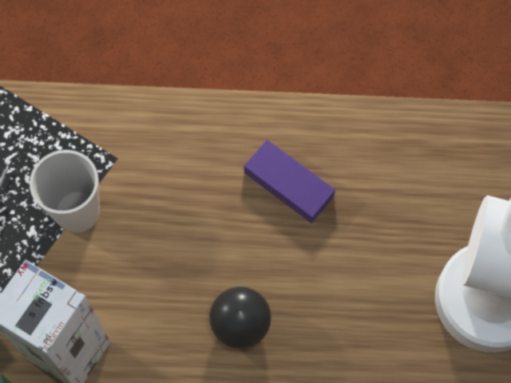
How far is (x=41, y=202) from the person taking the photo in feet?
3.742

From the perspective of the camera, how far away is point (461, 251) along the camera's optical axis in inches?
46.01

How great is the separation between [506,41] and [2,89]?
54.21 inches

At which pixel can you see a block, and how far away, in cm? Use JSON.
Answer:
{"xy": [289, 181], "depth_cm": 121.0}

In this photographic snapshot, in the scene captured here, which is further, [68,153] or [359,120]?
[359,120]

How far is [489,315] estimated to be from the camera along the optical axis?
111.7 cm

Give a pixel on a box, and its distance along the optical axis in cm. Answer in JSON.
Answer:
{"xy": [51, 324], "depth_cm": 98.0}

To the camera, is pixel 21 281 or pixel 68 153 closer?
pixel 21 281

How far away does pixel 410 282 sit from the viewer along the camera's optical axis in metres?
1.191

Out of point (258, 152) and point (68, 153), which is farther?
point (258, 152)

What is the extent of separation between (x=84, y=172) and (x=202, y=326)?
215 mm

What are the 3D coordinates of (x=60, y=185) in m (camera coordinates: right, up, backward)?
(-0.220, 0.007, -1.199)

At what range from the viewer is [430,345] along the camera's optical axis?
3.824ft

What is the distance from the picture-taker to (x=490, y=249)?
98.3 centimetres

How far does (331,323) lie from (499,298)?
0.654 ft

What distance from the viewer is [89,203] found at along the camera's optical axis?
113.3 cm

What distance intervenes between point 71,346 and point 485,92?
147.3 cm

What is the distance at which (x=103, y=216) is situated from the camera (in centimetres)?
121.9

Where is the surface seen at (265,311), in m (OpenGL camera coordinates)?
(0.011, -0.127, -1.124)
